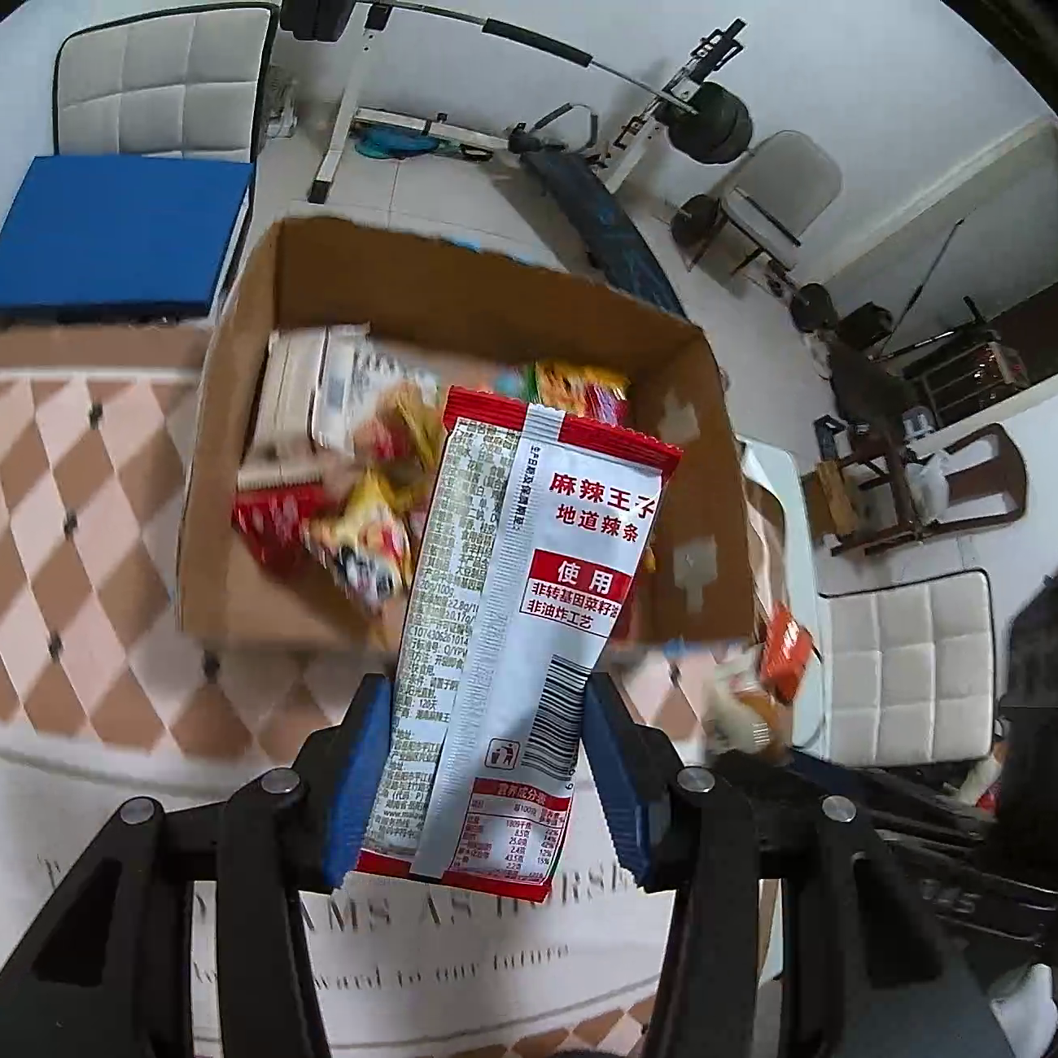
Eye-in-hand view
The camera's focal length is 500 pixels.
Measured across, the spicy strip packet comes to 1.9 in.
Measured from the camera, the cardboard box is 11.3 in away.
In camera coordinates, the spicy strip packet has a depth of 4.7 in.
